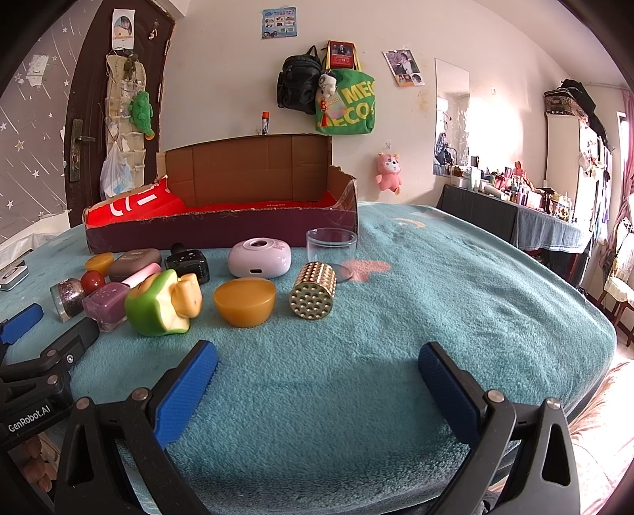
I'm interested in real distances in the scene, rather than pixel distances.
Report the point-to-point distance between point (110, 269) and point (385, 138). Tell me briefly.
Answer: Best guess: 147.7 cm.
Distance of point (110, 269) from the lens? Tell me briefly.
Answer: Depth: 16.0 cm.
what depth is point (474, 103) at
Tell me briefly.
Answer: Roughly 112.3 cm.
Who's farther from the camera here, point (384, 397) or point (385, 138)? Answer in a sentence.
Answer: Point (385, 138) lies farther out.
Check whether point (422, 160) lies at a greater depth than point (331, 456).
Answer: Yes.
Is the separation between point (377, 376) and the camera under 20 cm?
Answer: Yes.
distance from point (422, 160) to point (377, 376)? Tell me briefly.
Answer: Straight line: 157.3 cm.
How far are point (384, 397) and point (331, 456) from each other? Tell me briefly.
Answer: 3.5 cm or so.
